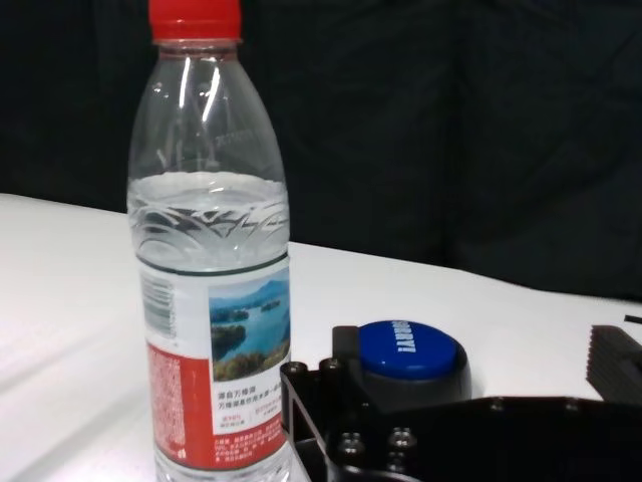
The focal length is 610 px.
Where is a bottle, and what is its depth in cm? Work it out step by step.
Location: (208, 195)
Edge pixels: (134, 241), (287, 240)
Apparent size = sqrt((287 - 134)**2 + (241 - 240)**2) = 153 px
Actual size ~ 5.9 cm
Depth = focal length * actual size / apparent size = 610 * 5.9 / 153 = 23.5 cm
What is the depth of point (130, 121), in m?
0.674
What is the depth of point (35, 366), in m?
0.408
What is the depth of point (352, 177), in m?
0.612
